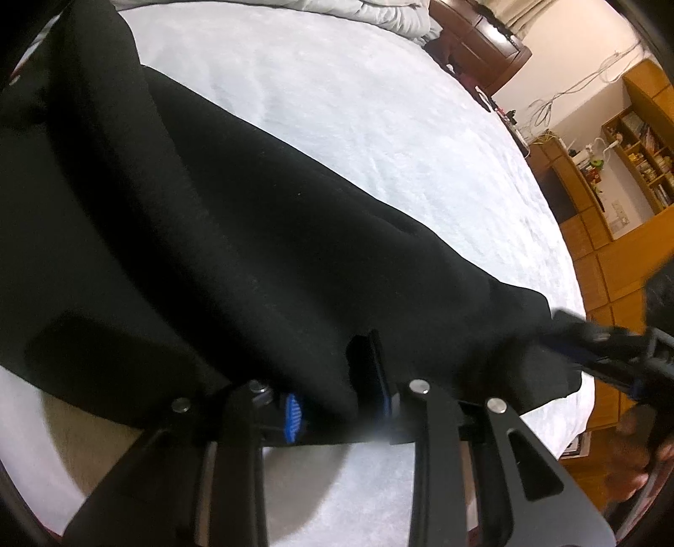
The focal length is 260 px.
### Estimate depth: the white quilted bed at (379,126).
25.6 centimetres

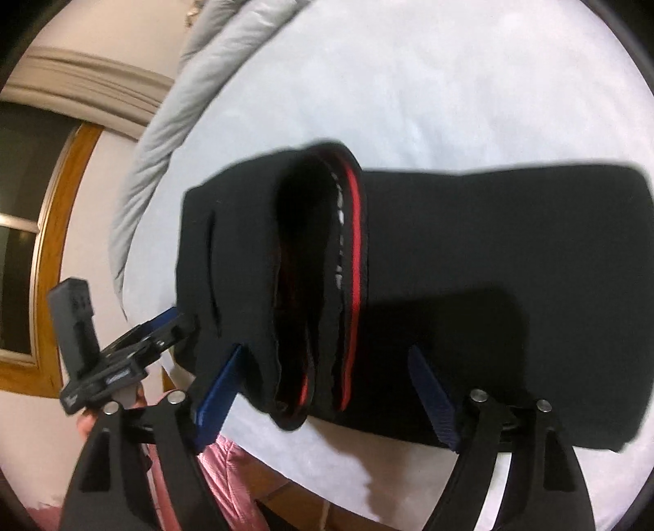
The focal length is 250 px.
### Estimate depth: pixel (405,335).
13.1 centimetres

